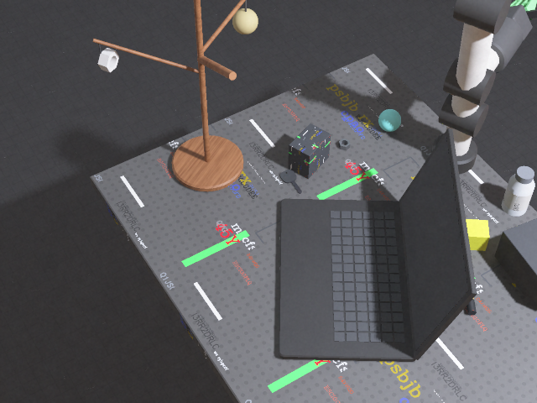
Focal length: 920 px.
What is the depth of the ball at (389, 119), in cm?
171.5
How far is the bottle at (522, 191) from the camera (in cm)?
149.9
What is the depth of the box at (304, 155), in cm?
169.8
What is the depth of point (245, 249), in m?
1.57
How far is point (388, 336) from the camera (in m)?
1.45
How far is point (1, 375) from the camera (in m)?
2.36
